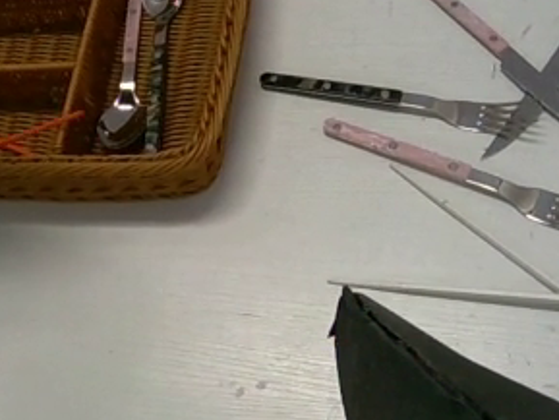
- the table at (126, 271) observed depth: 578mm
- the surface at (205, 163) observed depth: 567mm
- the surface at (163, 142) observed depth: 614mm
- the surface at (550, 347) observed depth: 504mm
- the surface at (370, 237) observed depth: 559mm
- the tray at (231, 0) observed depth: 606mm
